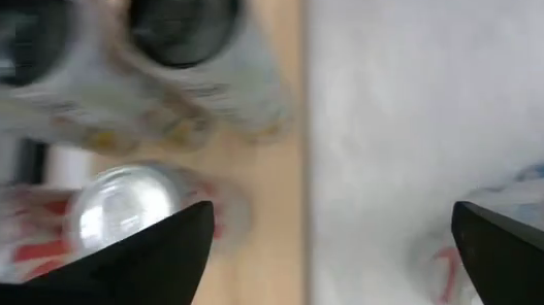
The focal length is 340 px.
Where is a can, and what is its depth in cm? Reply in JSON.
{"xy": [52, 71], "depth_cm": 14.4}
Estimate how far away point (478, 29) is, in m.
0.332
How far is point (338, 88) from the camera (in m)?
0.339
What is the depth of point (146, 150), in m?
0.301
